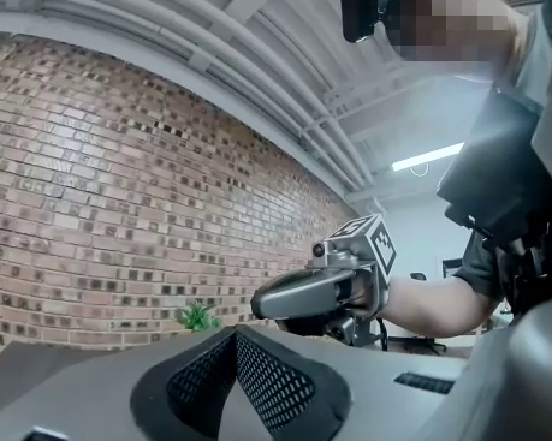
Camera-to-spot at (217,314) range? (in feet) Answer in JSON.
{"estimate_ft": 3.1}
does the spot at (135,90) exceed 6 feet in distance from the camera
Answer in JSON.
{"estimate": false}
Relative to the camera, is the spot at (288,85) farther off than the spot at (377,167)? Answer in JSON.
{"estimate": false}
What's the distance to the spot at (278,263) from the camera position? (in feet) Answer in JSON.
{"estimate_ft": 4.7}
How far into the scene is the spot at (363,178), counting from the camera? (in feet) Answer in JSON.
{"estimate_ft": 9.0}
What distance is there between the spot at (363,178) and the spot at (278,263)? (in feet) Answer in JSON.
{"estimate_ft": 6.9}
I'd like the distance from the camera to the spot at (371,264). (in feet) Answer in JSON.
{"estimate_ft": 0.6}
